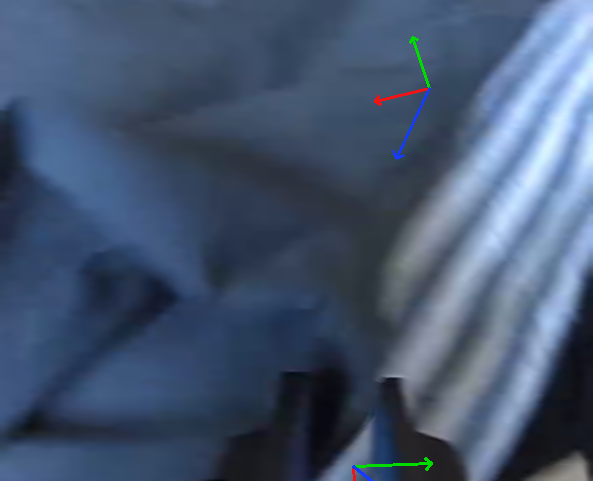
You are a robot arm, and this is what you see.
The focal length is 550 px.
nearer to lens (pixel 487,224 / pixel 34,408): Pixel 34,408
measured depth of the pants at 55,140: 0.128 meters
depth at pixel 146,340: 0.137 meters
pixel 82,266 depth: 0.135 meters
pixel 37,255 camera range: 0.133 meters
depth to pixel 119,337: 0.137 meters
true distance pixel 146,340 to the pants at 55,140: 0.056 meters
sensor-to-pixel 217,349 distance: 0.138 meters
